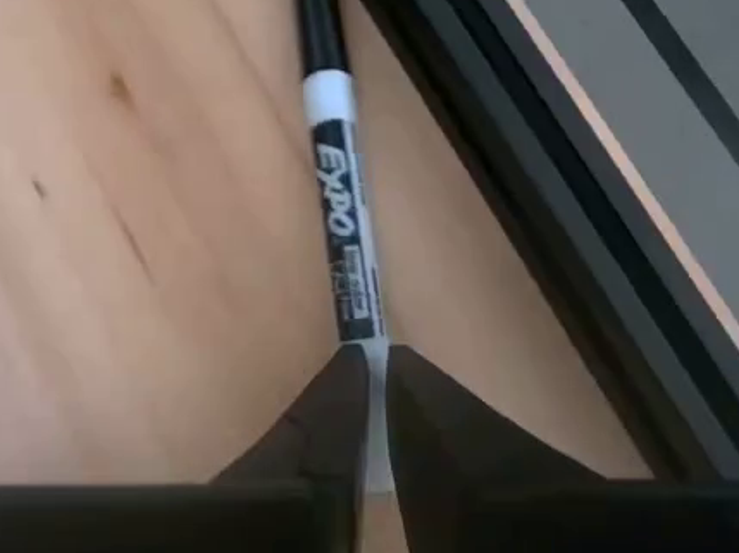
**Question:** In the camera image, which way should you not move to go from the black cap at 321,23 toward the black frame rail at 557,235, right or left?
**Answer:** Left.

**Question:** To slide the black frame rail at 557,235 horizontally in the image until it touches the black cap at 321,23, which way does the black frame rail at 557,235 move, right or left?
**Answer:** Left.

